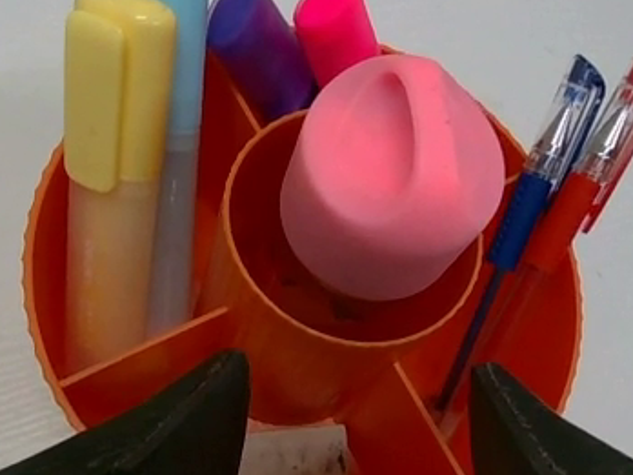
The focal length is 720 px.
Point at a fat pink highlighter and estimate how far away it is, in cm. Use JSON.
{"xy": [393, 181], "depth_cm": 12.9}
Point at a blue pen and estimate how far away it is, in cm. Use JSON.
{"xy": [539, 188], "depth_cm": 21.1}
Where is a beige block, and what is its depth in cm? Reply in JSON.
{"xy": [290, 463], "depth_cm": 22.4}
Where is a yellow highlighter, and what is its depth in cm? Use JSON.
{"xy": [115, 126], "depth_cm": 16.2}
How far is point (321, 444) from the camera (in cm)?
22.8
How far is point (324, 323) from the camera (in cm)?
16.4
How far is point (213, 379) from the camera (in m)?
0.129
